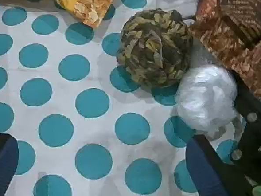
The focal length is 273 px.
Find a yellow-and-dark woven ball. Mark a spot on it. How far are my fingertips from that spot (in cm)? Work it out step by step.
Where the fingertips would meet: at (100, 132), depth ≈ 13.1 cm
Yellow-and-dark woven ball: at (154, 49), depth ≈ 16.9 cm
Ahead = object depth − fingertip depth = 16.9 − 13.1 = 3.8 cm
Right of the fingertips ≈ 3.4 cm
Down from the fingertips ≈ -4.3 cm
Straight-line distance = √(ahead² + right² + down²) = √(3.8² + 3.4² + (-4.3)²) = 6.7 cm
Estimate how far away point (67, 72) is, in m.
0.211
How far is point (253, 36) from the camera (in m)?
0.160
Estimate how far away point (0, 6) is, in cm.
25.2
